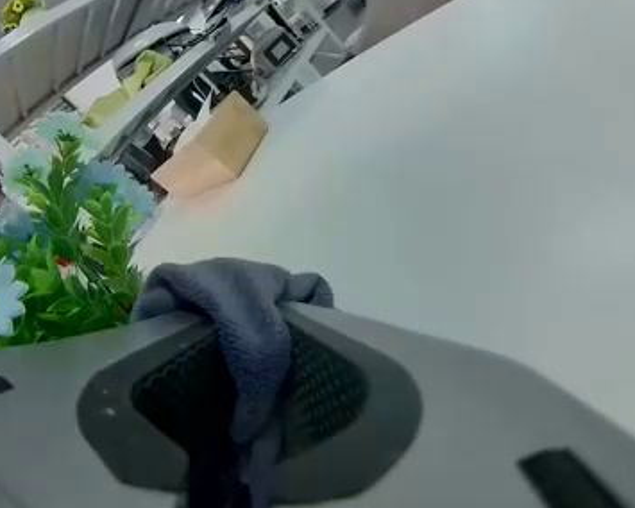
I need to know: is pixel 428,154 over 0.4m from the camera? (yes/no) no
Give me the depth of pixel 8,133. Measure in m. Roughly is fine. 0.60m
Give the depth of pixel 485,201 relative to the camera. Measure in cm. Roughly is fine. 13cm
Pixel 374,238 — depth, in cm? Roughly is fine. 17cm
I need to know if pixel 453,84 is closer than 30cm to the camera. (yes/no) yes
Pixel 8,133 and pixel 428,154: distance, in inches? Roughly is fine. 58in
